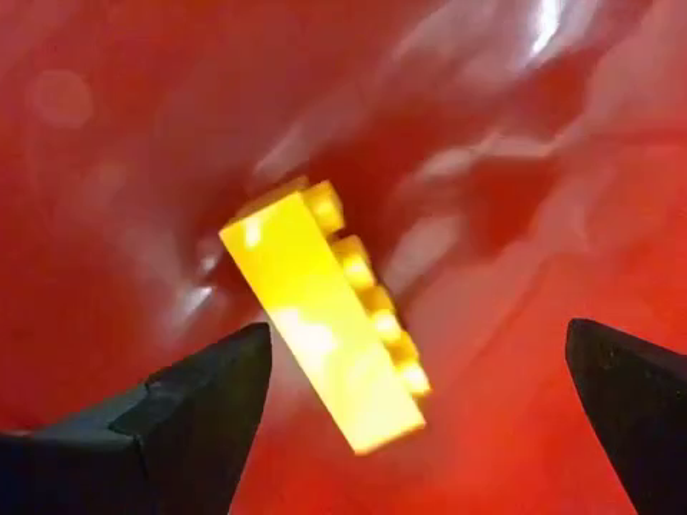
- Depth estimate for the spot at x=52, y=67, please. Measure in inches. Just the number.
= 4.9
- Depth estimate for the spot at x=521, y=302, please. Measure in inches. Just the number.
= 5.7
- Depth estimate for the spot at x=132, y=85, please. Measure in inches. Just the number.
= 5.0
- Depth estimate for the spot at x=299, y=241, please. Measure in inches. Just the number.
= 4.2
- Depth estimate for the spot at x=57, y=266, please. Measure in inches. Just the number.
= 5.5
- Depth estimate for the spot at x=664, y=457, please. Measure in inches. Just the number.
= 2.8
